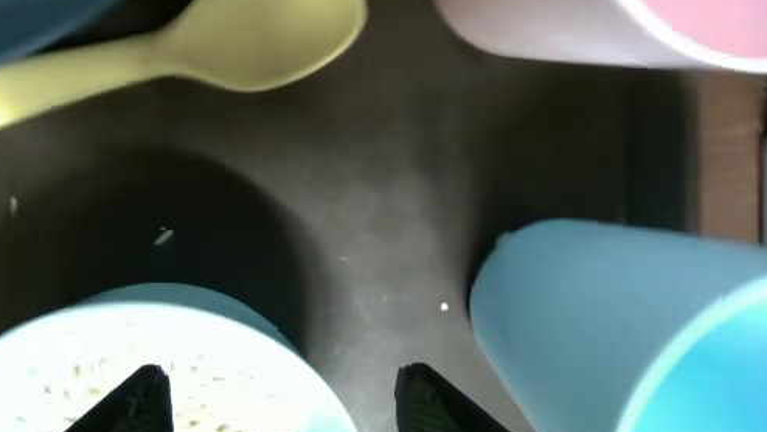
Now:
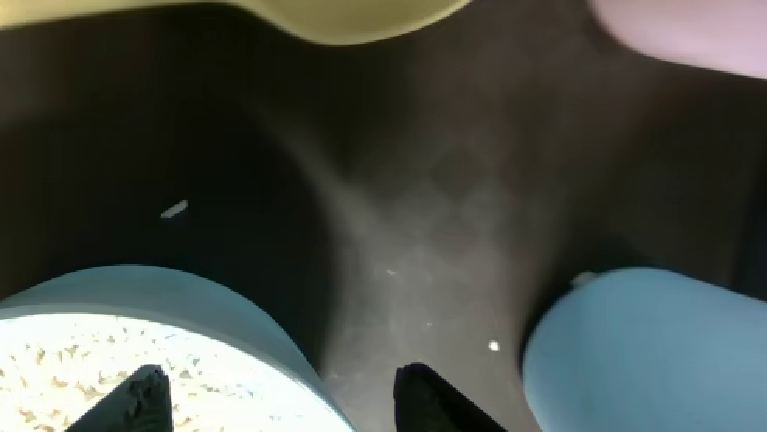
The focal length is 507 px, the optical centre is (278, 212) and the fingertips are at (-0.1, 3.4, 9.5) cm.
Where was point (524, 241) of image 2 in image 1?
[446, 215]
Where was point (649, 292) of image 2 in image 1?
[558, 240]
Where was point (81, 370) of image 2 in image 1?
[109, 378]
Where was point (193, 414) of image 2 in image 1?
[205, 401]
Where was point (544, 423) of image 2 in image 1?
[495, 362]
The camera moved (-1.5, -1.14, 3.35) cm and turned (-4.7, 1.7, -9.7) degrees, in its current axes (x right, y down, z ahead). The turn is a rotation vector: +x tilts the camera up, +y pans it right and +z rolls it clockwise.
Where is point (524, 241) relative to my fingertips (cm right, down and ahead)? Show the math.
In image 1: (446, 215)
Lens distortion: small
With the camera's turn undone = (446, 215) rotated by (4.7, -1.7, 9.7) degrees = (430, 201)
Disparity in x = 430 − 524 = -94 px
Pixels from centre = 430 − 278 = 152 px
Depth = (focal length × move right − pixels from centre × move ahead) ÷ disparity = (507 × (-1.5) − 152 × 3.35) ÷ (-94) = (-760.5 − 509.2) ÷ (-94) = -1269.7 ÷ (-94) = 13.5 cm
Right of the camera = (x − centre x) × depth ÷ focal length = (524 − 278) × 13.5 ÷ 507 = 6.6 cm
Down from the camera = (y − centre y) × depth ÷ focal length = (241 − 212) × 13.5 ÷ 507 = 0.8 cm
From the fingertips = (right, down, depth) − fingertips = (6.6, 0.8, 13.5) − (-0.1, 3.4, 9.5) = (6.7, -2.6, 4.0) cm
Is that point where the fingertips would close? no
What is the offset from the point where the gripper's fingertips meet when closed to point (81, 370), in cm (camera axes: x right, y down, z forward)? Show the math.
In image 1: (109, 378)
Lens distortion: small
With the camera's turn undone = (109, 378) rotated by (4.7, -1.7, 9.7) degrees = (74, 303)
Disparity in y = 303 − 370 = -67 px
Pixels from centre = 303 − 212 = 91 px
Depth = (focal length × move down − pixels from centre × move ahead) ÷ disparity = (507 × (-1.14) − 91 × 3.35) ÷ (-67) = (-577.98 − 304.85) ÷ (-67) = -882.83 ÷ (-67) = 13.2 cm
Right of the camera = (x − centre x) × depth ÷ focal length = (81 − 278) × 13.2 ÷ 507 = -5.1 cm
Down from the camera = (y − centre y) × depth ÷ focal length = (370 − 212) × 13.2 ÷ 507 = 4.1 cm
From the fingertips = (right, down, depth) − fingertips = (-5.1, 4.1, 13.2) − (-0.1, 3.4, 9.5) = (-5.0, 0.7, 3.7) cm
Is that point where the fingertips would close? no
